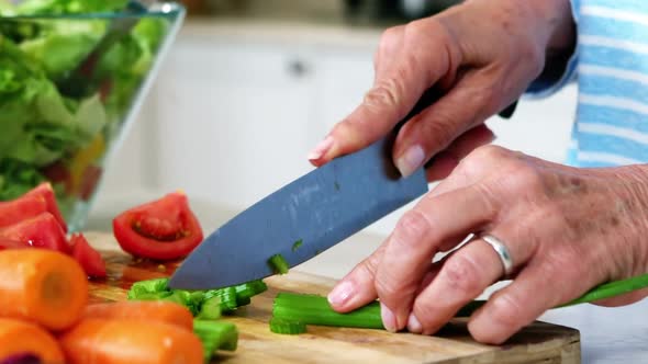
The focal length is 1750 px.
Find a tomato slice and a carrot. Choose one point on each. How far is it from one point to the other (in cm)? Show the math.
Tomato slice: pixel (159, 228), depth ≈ 137.7 cm
Carrot: pixel (143, 311), depth ≈ 103.8 cm
Difference in the image plane ≈ 4.6 cm
Depth difference = 137.7 − 103.8 = 33.9 cm
Straight-line distance = √(difference in the image plane² + depth difference²) = √(4.6² + 33.9²) = 34.2 cm
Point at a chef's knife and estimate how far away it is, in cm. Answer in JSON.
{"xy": [304, 217], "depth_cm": 122.1}
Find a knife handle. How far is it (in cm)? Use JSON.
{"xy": [436, 97], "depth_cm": 132.6}
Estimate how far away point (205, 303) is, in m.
1.166
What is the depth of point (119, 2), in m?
1.571
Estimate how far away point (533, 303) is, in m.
1.070
